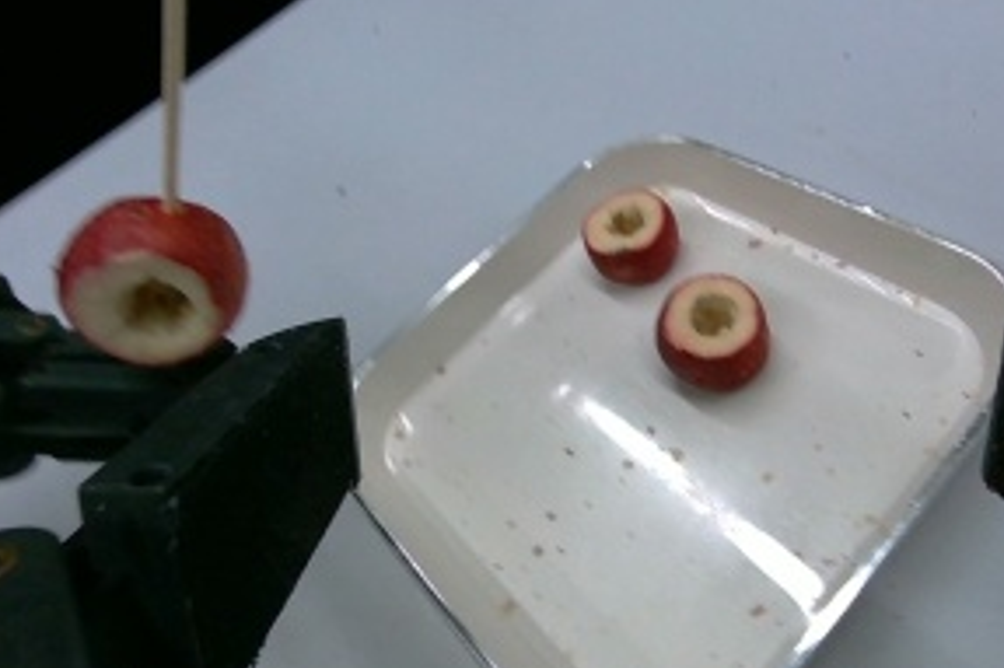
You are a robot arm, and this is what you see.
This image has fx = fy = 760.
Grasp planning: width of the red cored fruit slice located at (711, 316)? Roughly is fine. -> Maybe 3 centimetres.
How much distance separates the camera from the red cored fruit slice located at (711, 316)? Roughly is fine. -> The camera is 21 centimetres from the red cored fruit slice located at (711, 316).
